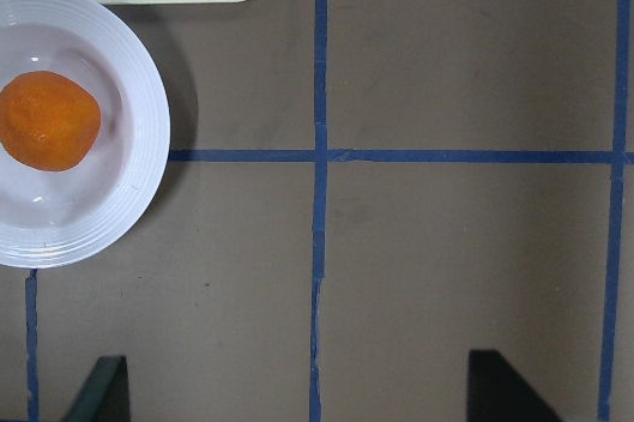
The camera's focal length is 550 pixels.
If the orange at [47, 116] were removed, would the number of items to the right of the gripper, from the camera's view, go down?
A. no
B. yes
A.
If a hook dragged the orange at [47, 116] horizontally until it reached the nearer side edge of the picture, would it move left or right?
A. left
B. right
A.
